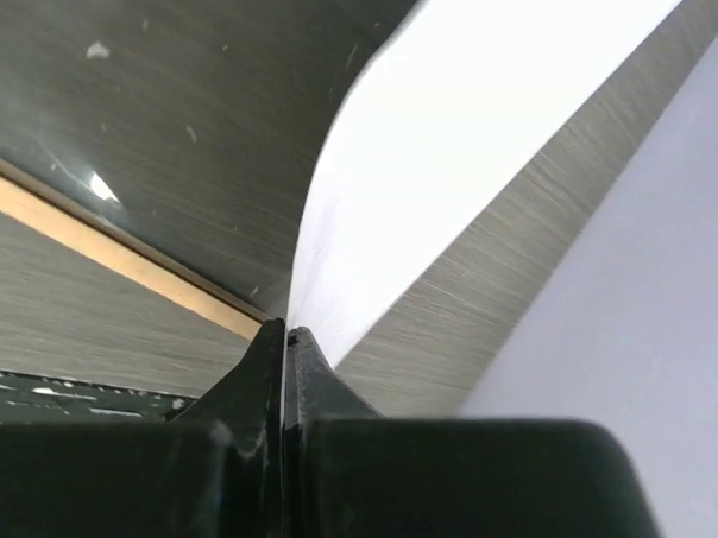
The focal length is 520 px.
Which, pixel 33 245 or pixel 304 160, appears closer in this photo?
pixel 33 245

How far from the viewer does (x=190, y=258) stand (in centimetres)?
32.3

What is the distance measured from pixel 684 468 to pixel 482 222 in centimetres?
29.2

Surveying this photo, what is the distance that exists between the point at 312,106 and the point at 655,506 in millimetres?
481

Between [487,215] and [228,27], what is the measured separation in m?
0.30

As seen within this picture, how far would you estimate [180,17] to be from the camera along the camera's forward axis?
0.841 feet

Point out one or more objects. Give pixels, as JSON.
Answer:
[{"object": "clear pane", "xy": [155, 90]}, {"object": "white sheet", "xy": [465, 126]}]

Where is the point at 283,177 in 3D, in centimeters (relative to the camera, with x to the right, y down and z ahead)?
(-5.1, -6.1, 33.8)

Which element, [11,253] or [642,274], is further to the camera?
[642,274]

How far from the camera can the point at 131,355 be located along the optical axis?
330mm

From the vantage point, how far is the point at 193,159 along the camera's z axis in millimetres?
295

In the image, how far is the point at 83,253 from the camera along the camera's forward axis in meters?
0.26

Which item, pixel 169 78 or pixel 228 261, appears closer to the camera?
pixel 169 78

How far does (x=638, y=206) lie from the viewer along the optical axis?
587mm

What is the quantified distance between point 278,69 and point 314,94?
0.03m

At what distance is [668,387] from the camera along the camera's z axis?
52.7cm

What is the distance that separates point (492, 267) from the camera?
1.746 ft

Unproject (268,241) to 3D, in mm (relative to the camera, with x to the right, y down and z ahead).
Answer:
(-64, -19, 354)
